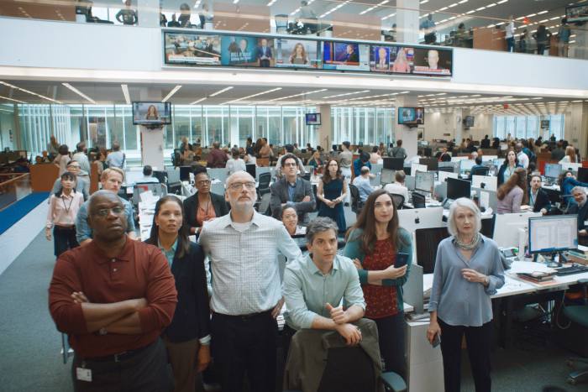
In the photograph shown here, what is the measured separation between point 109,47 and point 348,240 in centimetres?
981

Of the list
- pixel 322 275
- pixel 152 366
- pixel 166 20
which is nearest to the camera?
pixel 152 366

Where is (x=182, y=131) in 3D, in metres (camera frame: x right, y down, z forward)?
(-6.08, -3.54, 25.67)

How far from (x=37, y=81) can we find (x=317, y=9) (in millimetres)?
7437

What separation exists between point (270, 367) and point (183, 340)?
21.0 inches

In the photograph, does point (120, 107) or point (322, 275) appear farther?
point (120, 107)

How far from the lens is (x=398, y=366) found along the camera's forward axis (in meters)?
3.06

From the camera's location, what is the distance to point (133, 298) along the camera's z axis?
6.91ft

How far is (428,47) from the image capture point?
1419 centimetres

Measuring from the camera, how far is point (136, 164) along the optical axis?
23.6 m

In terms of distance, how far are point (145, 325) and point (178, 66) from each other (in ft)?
34.0

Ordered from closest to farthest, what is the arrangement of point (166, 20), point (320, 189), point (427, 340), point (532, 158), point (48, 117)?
point (427, 340) < point (320, 189) < point (166, 20) < point (532, 158) < point (48, 117)

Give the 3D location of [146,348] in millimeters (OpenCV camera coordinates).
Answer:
(-688, 713, 2191)

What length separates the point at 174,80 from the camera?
12008mm

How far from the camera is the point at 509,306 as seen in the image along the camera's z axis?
15.0ft

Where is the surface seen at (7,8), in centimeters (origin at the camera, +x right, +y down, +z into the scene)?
(-625, -408, 1023)

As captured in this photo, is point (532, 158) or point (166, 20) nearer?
point (166, 20)

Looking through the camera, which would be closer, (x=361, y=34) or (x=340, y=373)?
(x=340, y=373)

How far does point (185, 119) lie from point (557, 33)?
17722mm

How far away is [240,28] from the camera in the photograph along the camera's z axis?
1202 centimetres

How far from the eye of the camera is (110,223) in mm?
2092

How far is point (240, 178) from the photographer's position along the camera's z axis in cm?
285

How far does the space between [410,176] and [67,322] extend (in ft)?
31.1
